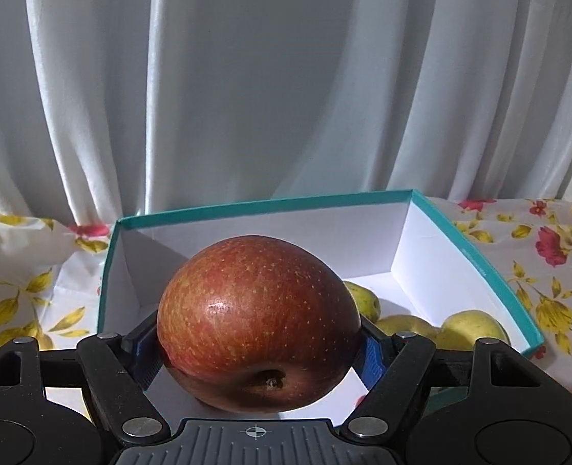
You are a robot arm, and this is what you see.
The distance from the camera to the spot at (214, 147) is 44.0 cm.
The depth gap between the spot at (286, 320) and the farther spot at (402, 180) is 44.6 cm.
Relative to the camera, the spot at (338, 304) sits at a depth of 10.7 cm.
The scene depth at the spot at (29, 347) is 7.8 cm.
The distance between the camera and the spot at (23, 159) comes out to 39.7 cm.
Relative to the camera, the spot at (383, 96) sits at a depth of 45.3 cm.
